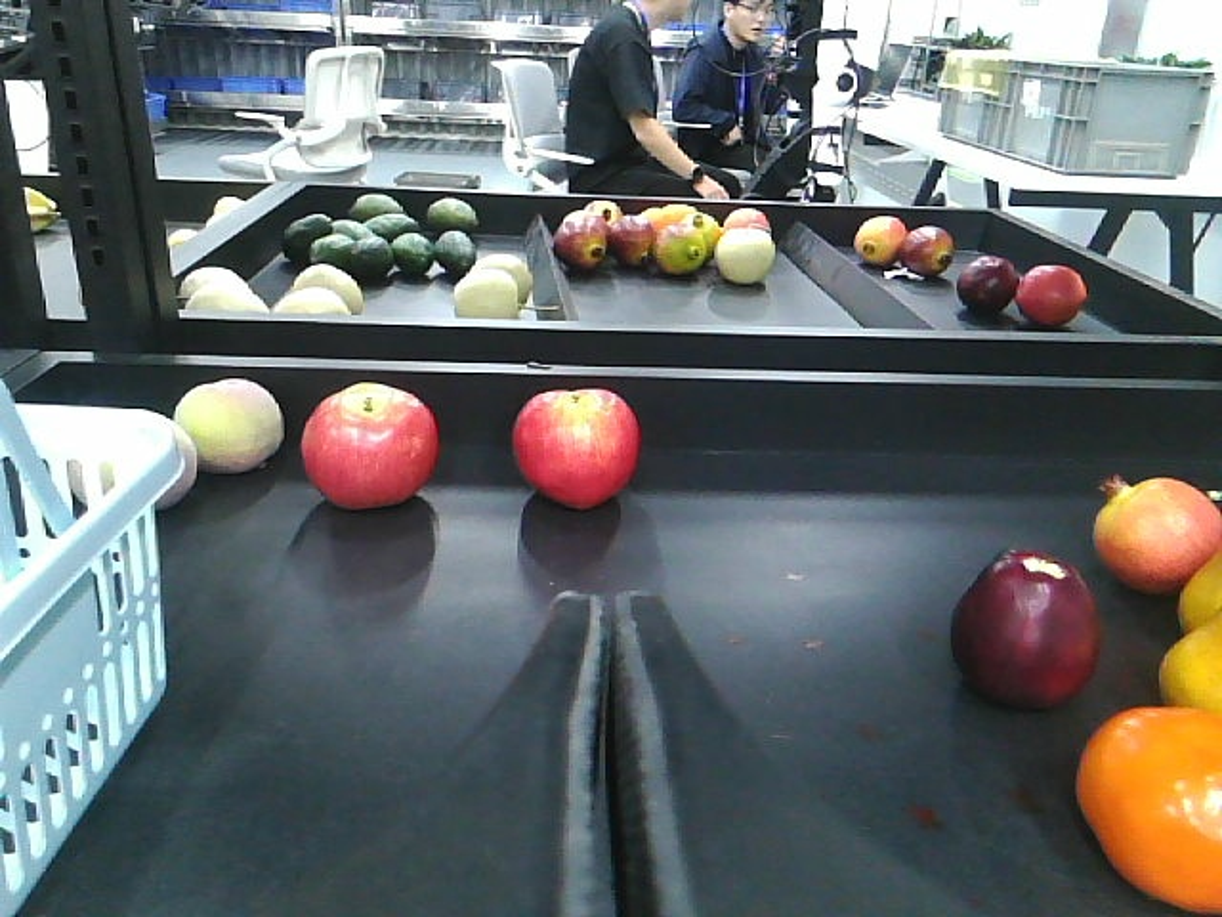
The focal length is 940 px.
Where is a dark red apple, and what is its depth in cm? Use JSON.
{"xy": [1024, 629], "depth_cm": 50.7}
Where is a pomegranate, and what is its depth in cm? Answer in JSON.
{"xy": [1156, 526], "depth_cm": 62.1}
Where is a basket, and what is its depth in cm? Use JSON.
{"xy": [83, 640], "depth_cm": 40.9}
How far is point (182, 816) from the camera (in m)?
0.44
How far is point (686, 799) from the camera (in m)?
0.07
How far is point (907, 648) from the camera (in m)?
0.59
